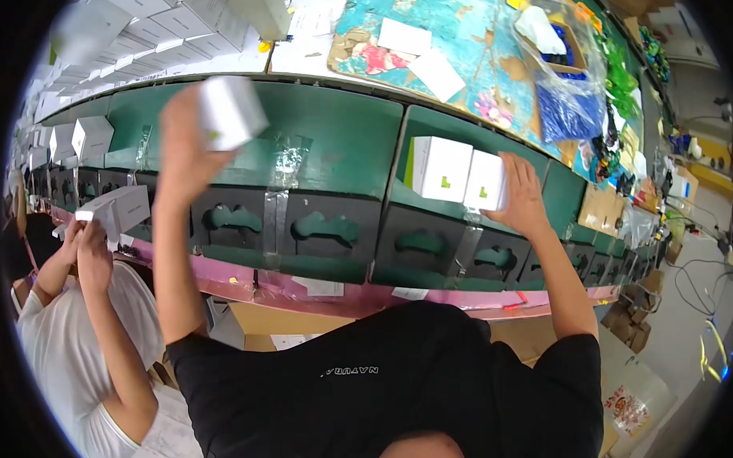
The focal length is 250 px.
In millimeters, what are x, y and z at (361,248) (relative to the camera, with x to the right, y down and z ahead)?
(-10, 38, 486)

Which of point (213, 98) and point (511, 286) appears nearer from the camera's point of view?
point (213, 98)

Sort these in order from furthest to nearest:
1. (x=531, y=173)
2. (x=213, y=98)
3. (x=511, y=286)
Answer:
(x=511, y=286), (x=531, y=173), (x=213, y=98)

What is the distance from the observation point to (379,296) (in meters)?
0.666

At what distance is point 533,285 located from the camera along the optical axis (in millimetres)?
559

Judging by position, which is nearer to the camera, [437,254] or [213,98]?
[213,98]

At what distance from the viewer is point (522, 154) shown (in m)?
0.466

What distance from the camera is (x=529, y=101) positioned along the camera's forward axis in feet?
1.363

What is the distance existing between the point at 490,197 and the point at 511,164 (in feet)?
0.230

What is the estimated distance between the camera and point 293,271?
1.631ft

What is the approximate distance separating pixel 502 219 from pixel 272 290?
59.6 cm

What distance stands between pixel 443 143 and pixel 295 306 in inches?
22.82

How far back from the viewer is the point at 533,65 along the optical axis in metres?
0.364

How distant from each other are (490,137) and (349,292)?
53.2cm

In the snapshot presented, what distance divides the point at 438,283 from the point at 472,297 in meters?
0.244

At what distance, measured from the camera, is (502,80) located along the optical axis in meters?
0.399

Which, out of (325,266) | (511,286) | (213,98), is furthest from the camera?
(511,286)

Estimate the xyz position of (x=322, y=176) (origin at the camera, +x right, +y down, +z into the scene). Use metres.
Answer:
(-0.086, -0.101, 0.461)

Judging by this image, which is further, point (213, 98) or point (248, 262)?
point (248, 262)

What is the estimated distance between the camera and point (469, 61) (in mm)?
385

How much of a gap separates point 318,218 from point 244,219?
6.16 inches

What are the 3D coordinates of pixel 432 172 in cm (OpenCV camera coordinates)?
(10.2, -8.6, 36.2)

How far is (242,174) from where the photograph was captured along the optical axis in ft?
1.472
